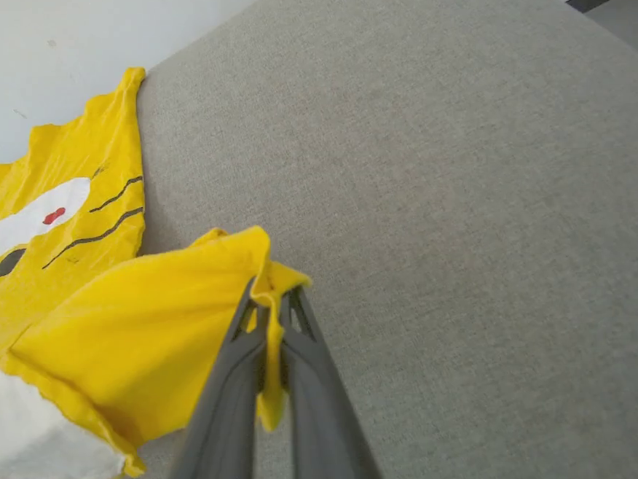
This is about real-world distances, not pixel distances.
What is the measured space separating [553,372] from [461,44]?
209 mm

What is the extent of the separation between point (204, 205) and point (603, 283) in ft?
0.730

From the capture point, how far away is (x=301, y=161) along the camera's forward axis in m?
0.238

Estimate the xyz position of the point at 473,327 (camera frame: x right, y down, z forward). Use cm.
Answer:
(7.1, 4.1, 17.5)

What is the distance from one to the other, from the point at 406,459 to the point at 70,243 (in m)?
0.246

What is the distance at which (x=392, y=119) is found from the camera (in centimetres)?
23.5

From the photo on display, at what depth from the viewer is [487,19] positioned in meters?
0.259

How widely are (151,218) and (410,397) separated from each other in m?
0.205

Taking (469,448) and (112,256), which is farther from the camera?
(112,256)

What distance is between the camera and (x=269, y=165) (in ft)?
0.800

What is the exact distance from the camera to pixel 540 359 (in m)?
0.165

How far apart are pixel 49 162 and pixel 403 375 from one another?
0.391 meters

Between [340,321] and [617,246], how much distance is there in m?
0.131

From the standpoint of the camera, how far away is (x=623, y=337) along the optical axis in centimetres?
16.1

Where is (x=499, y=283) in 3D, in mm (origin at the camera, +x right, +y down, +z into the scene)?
(85, 21, 179)

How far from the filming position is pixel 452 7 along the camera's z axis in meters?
0.275

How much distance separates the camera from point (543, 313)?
0.171m

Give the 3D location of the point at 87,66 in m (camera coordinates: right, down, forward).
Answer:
(-0.335, -0.251, 0.475)

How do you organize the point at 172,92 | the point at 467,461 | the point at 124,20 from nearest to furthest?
the point at 467,461, the point at 172,92, the point at 124,20

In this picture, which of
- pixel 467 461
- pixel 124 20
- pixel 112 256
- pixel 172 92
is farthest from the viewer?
pixel 124 20

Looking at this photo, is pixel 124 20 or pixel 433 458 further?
pixel 124 20

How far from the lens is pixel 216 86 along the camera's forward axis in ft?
1.019

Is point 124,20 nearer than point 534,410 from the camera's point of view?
No
